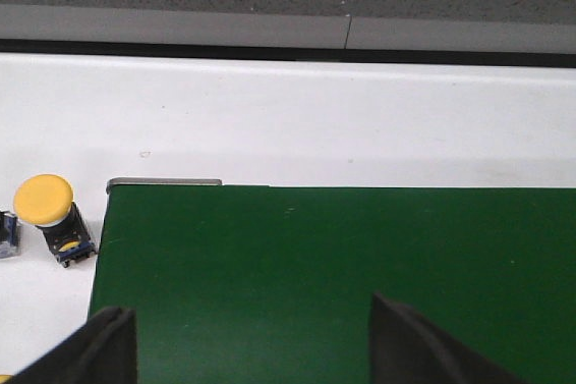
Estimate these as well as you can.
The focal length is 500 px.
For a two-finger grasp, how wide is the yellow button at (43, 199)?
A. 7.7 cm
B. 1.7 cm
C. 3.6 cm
C. 3.6 cm
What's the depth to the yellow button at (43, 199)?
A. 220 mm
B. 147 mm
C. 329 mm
C. 329 mm
